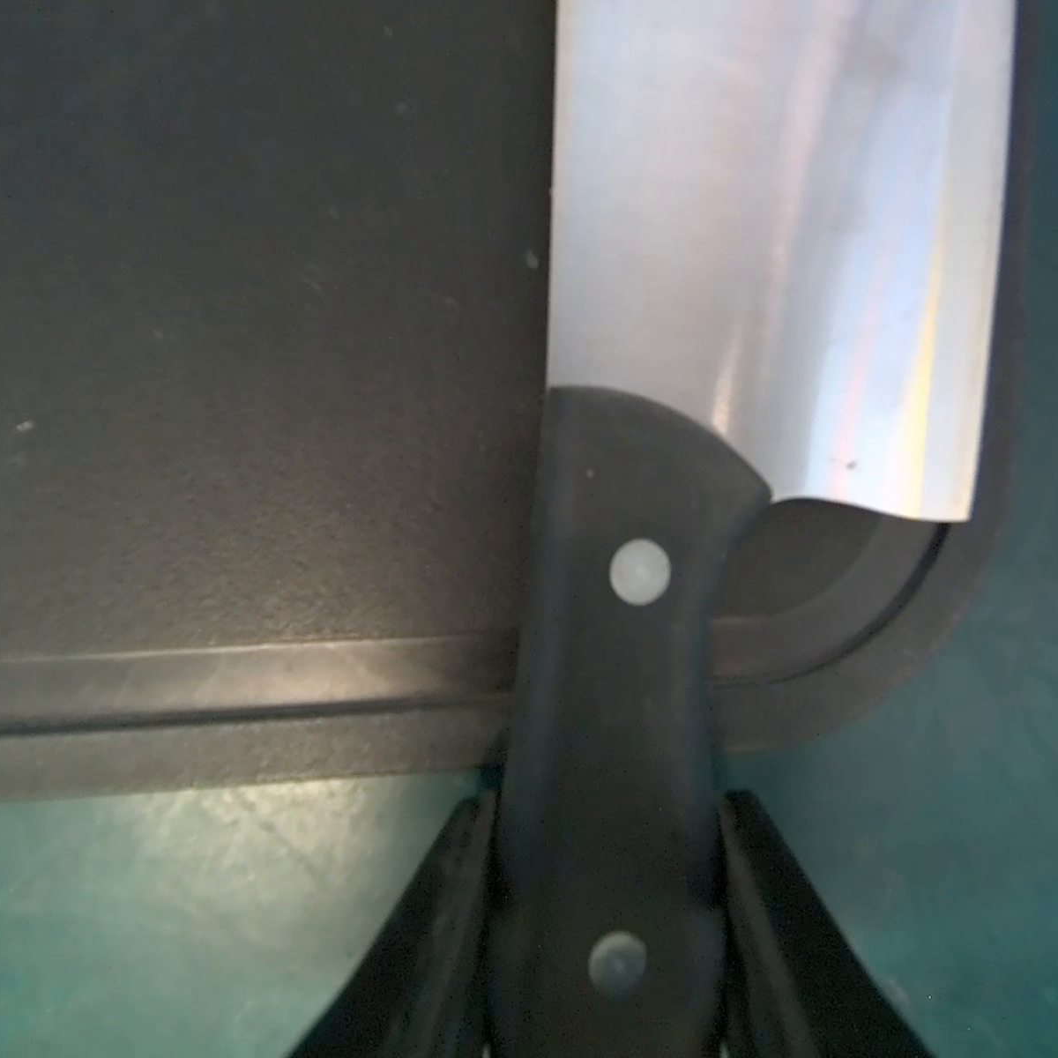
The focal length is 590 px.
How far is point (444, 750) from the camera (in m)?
0.09
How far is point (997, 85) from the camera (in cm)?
8.8
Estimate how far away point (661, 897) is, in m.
0.07
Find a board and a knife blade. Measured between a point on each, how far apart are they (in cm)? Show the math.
Board: at (108, 368), depth ≈ 8.6 cm
Knife blade: at (773, 231), depth ≈ 8.4 cm
Offset across the image ≈ 9.8 cm
Depth offset = 8.6 - 8.4 = 0.2 cm
Total distance = sqrt(offset across the image^2 + depth offset^2) = sqrt(9.8^2 + 0.2^2) = 9.8 cm
